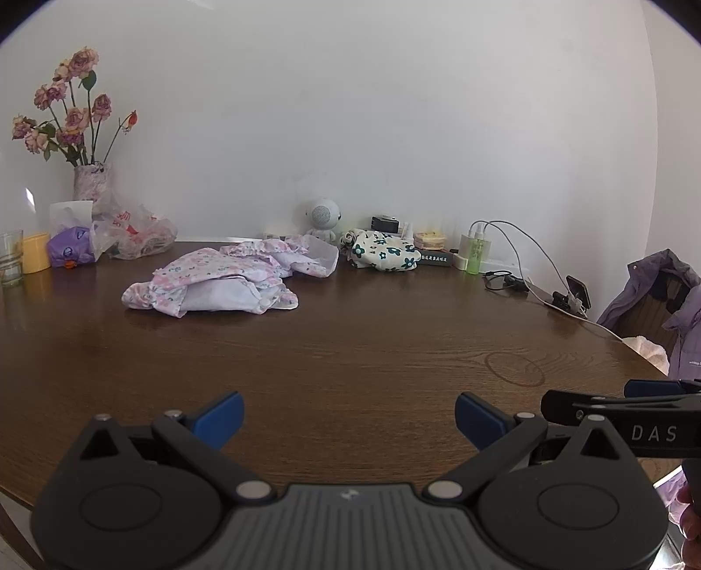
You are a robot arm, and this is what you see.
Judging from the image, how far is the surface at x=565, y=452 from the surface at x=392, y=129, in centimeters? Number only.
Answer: 86.9
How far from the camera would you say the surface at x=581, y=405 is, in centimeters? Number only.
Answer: 13.2
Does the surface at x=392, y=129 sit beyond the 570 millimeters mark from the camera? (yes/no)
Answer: yes
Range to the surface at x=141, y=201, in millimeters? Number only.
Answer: 757
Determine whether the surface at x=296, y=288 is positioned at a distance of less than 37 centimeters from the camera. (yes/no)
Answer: no
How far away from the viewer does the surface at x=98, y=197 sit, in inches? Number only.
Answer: 24.4
